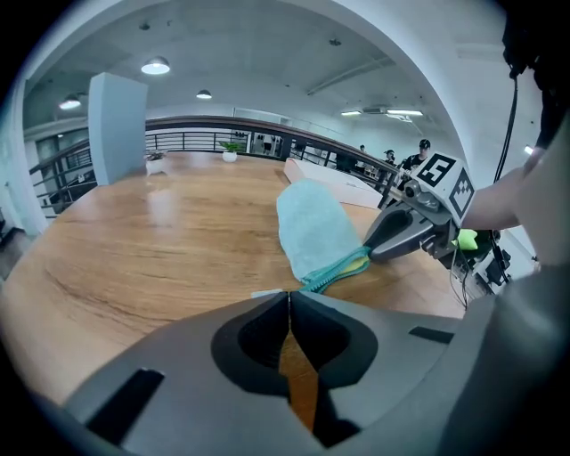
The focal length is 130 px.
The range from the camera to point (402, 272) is 19.3 cm.
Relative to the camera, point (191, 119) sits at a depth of 59.9 cm.
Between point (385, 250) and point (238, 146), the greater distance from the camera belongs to point (238, 146).
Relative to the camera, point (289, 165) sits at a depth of 46.7 cm.
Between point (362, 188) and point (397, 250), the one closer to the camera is point (397, 250).
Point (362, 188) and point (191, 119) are 101.9 cm apart.
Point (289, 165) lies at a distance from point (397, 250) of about 42.9 cm.
